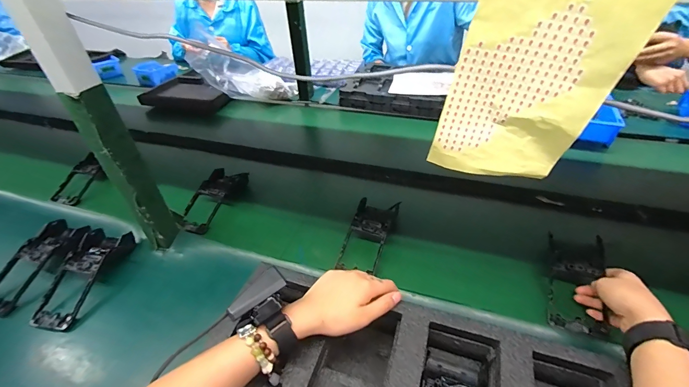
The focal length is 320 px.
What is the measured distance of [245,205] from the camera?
27.89 inches

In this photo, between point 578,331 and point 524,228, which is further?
point 524,228

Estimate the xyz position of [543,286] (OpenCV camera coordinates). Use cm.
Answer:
(31.4, 14.7, 51.3)

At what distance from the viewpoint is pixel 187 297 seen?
572 millimetres

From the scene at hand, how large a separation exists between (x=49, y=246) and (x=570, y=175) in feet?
3.936

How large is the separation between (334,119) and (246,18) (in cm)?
83.0

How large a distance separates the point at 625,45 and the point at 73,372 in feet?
2.404

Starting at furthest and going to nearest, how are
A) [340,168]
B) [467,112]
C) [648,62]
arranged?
[648,62], [340,168], [467,112]

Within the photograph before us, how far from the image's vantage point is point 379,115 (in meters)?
1.058

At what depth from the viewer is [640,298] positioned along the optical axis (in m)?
0.371

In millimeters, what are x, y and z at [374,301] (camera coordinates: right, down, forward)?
(38, 136, 406)

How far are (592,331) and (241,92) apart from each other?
112.7cm

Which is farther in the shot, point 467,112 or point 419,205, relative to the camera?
point 419,205

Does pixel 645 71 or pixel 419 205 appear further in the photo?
pixel 645 71

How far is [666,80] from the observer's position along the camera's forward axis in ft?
3.470

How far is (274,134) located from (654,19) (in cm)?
111.5

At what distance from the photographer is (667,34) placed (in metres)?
1.038

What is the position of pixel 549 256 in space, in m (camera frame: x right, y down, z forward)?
(0.348, 0.107, 0.551)

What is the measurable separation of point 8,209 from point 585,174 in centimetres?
137.7

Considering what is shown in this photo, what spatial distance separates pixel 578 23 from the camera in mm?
244

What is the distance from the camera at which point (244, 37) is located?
5.148 ft

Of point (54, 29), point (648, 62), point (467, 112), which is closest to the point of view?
point (467, 112)

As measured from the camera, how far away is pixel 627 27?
23.4 cm
